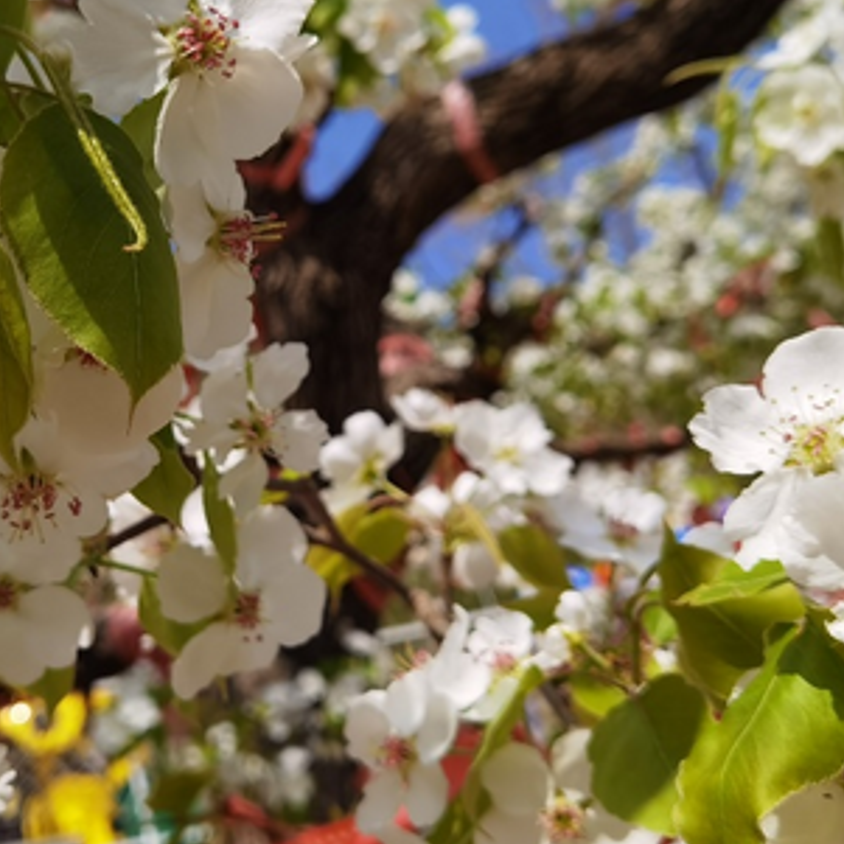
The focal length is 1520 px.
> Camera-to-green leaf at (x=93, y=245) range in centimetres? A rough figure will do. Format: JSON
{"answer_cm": 22}
